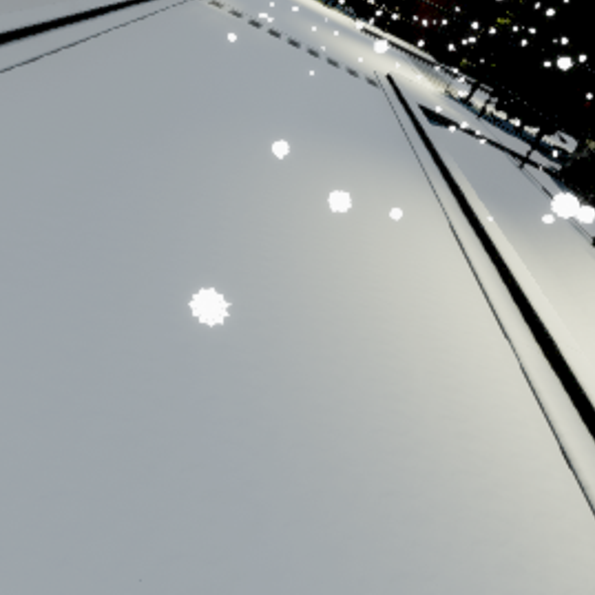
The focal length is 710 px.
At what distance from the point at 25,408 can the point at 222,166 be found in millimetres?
5339

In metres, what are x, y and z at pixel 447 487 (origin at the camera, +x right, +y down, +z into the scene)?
(0.98, 1.23, 5.58)

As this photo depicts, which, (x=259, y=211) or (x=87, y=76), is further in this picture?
(x=87, y=76)

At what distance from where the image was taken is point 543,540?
5.69 meters

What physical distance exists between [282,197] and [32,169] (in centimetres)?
357

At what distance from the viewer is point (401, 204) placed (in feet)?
37.4

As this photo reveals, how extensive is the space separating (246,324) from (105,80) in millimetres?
5109

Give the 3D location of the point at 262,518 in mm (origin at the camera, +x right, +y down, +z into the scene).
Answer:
(-233, 1161, 4297)

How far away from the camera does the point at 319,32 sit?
28670 millimetres

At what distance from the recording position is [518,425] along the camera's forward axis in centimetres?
701

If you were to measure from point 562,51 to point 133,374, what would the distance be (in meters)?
23.8

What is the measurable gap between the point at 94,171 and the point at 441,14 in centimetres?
4391

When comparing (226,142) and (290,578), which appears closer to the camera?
(290,578)

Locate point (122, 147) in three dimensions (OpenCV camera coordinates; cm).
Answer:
(-195, -167, 758)

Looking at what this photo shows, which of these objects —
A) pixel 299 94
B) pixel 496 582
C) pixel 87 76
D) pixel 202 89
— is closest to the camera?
pixel 496 582

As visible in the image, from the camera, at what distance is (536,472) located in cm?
647

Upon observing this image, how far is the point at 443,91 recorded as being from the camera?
2948cm

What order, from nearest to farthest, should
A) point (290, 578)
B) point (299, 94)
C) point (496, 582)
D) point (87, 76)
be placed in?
point (290, 578) < point (496, 582) < point (87, 76) < point (299, 94)

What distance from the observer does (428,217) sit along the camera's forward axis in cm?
1153

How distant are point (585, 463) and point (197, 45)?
35.9ft

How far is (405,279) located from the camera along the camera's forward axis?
8664mm

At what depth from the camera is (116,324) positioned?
16.2 ft
